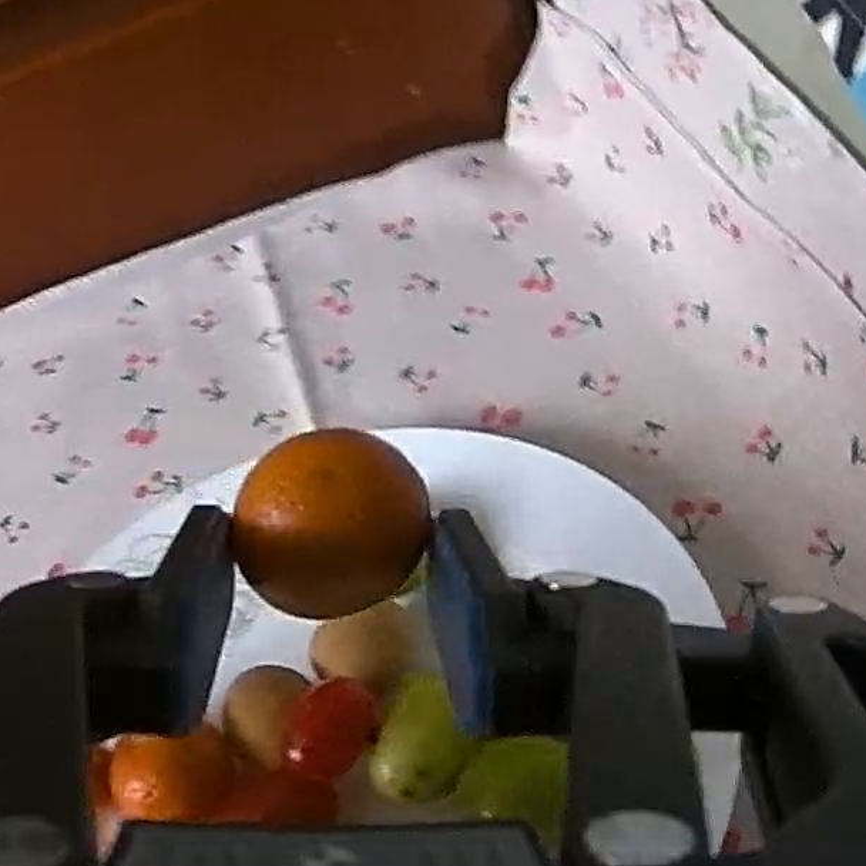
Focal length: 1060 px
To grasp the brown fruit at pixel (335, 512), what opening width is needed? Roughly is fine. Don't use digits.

Three centimetres.

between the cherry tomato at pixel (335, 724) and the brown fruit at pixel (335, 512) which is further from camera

The cherry tomato.

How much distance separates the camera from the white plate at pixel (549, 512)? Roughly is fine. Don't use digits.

Twenty-nine centimetres.

